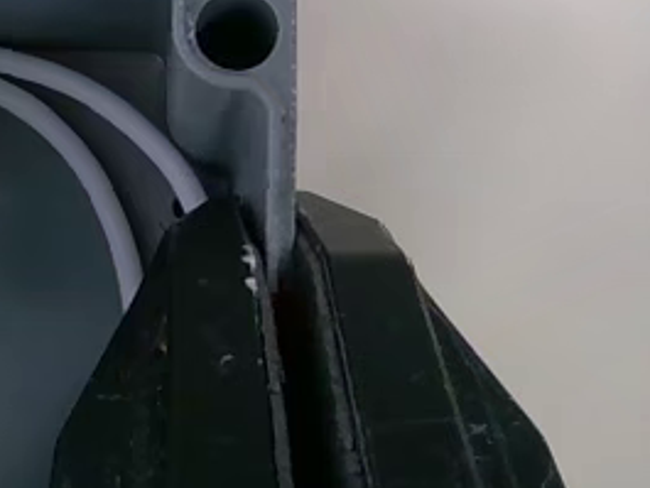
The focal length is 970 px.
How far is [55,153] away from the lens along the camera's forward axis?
0.111 m

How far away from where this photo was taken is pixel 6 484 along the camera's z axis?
11.1 centimetres

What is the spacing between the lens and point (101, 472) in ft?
0.204

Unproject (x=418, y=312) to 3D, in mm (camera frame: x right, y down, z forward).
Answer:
(7, 5, 74)

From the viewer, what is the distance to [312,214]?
8.9 cm

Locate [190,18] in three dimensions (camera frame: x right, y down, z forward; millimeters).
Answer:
(-12, -20, 84)

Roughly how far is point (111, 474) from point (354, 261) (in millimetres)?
26

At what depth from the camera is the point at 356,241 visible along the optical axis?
8.2 cm

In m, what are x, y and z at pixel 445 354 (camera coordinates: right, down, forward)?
(0.008, 0.008, 0.072)

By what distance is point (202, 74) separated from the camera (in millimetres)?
83

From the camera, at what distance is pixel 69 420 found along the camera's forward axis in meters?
0.066

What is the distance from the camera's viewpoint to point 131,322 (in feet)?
0.244

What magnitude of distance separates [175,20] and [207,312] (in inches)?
1.09

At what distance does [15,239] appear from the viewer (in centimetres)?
11.1
